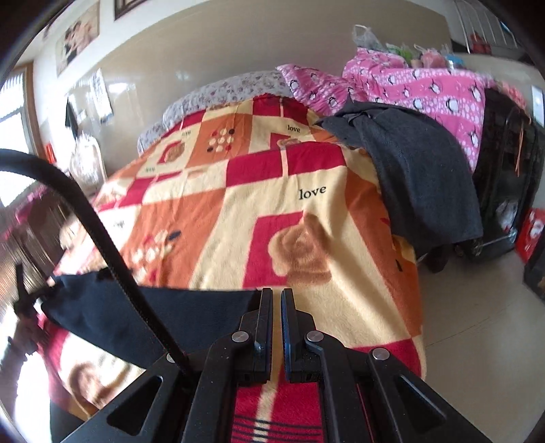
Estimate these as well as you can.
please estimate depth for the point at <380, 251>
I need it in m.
0.25 meters
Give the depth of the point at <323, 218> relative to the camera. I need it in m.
0.30 meters
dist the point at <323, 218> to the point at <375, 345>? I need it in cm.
20 centimeters
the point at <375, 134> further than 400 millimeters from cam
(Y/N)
Y
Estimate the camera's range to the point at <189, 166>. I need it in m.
0.74 meters
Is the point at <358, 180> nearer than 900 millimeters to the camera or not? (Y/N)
Y
